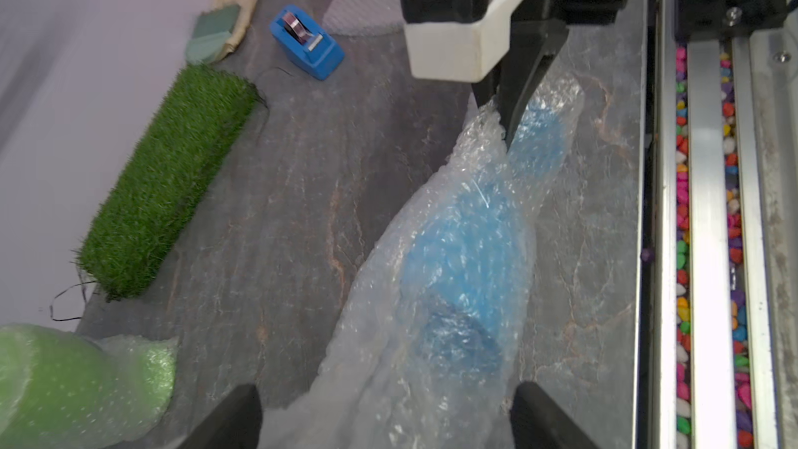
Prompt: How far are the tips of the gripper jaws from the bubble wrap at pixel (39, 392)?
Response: About 323 mm.

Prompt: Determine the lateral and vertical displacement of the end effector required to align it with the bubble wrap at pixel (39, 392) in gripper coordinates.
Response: Left by 265 mm, down by 148 mm.

